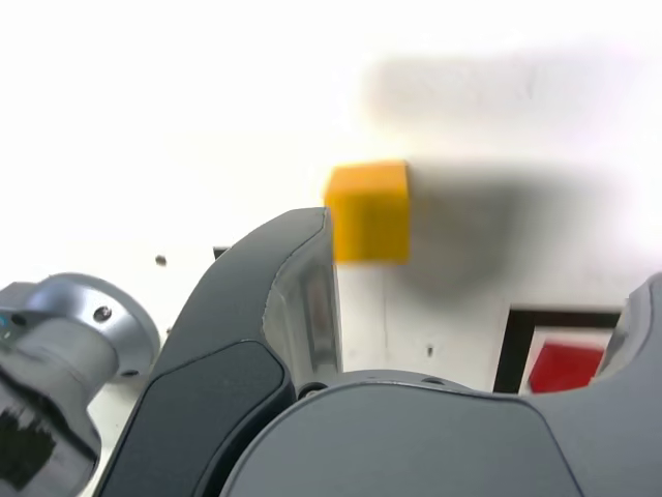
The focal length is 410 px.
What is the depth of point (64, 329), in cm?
27.6
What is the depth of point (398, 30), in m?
0.188
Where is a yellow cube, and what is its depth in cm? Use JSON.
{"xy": [366, 196], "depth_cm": 18.8}
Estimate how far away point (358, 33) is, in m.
0.191
